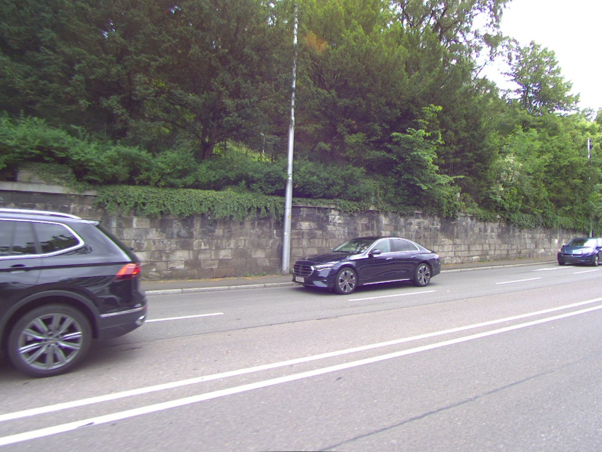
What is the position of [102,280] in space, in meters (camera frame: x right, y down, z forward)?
(-2.19, 0.57, 4.09)

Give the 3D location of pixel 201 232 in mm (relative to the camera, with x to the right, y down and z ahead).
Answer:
(-3085, 209, 11431)

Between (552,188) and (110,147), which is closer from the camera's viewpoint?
(110,147)

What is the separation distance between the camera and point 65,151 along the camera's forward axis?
937cm

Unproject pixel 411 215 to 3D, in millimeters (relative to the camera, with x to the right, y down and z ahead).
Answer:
(4996, -455, 16750)

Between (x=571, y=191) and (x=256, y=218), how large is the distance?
25873mm

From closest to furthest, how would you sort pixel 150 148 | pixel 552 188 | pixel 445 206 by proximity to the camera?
pixel 150 148 < pixel 445 206 < pixel 552 188

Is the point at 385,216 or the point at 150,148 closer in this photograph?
the point at 150,148

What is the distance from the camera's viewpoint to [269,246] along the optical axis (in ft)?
41.4

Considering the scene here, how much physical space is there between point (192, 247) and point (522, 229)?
68.7 ft

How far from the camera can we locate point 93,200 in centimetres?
984

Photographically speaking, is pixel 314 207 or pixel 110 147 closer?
pixel 110 147

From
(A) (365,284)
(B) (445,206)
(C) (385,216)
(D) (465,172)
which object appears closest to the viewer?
(A) (365,284)

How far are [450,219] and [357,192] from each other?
673cm

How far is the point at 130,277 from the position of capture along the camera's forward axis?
4492 millimetres

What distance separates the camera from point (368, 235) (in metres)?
15.2

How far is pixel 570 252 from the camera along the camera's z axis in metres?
19.5

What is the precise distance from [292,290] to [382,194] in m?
7.42

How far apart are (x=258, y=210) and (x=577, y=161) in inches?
937

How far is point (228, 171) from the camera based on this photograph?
11896 millimetres

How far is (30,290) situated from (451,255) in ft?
58.6

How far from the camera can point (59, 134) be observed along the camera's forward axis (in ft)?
30.8

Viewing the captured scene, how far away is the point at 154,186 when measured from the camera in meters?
10.7
